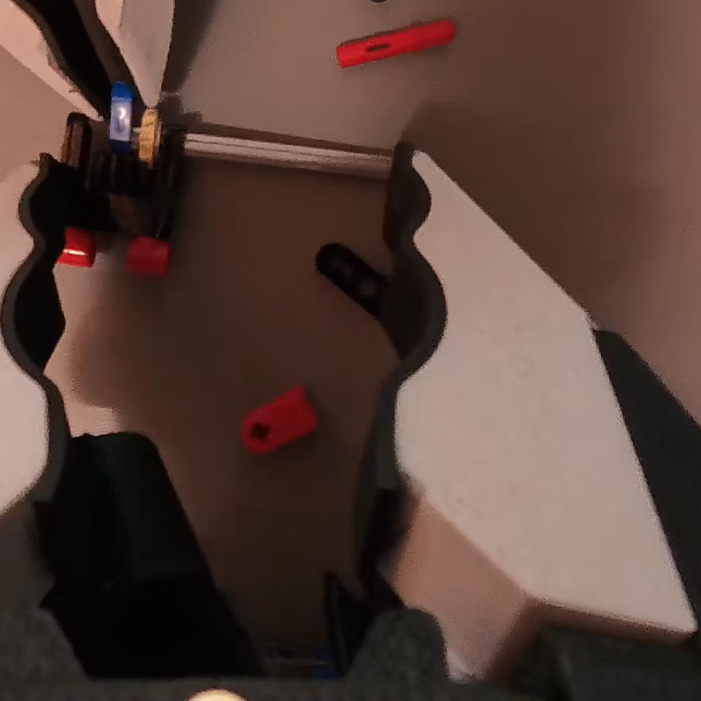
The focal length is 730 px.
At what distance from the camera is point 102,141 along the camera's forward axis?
142mm

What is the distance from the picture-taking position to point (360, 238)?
0.500 feet

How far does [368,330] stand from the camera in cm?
15.5

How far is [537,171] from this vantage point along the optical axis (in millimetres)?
154

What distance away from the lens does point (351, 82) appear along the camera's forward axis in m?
0.148

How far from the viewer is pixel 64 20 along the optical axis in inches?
4.49

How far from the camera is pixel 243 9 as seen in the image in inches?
5.62
